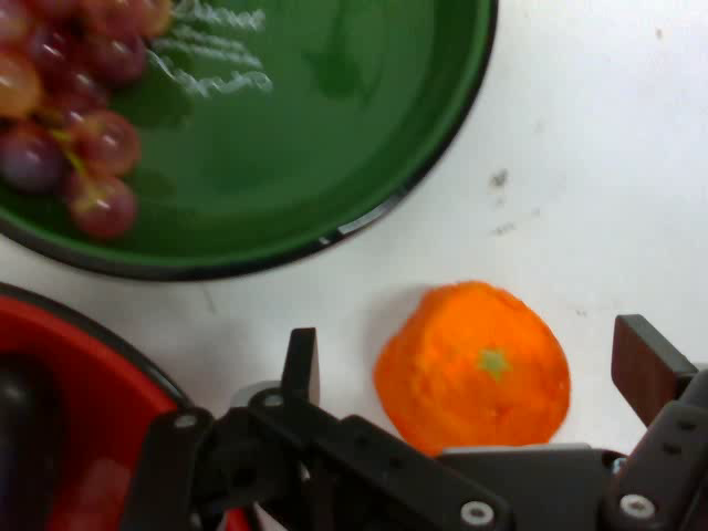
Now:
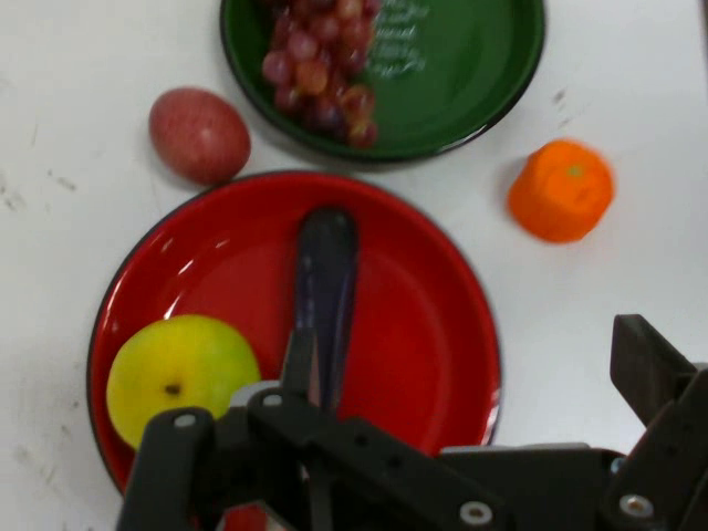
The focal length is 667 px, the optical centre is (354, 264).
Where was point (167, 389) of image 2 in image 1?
out of view
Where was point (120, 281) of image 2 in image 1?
out of view
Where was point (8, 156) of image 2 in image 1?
out of view
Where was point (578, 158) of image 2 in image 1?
[499, 335]
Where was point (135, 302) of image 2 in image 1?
out of view
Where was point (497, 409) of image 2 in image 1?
out of view
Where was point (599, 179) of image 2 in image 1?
[535, 385]
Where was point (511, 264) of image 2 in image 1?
hidden
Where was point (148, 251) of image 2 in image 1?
out of view
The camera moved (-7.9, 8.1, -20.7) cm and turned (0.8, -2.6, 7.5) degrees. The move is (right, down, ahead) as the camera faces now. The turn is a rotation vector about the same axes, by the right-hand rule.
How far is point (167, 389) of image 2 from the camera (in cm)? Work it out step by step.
Match in image 1: out of view, so can't triangulate
Estimated depth ≈ 35.5 cm
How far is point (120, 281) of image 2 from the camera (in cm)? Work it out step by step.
Match in image 1: out of view, so can't triangulate
Estimated depth ≈ 40.3 cm
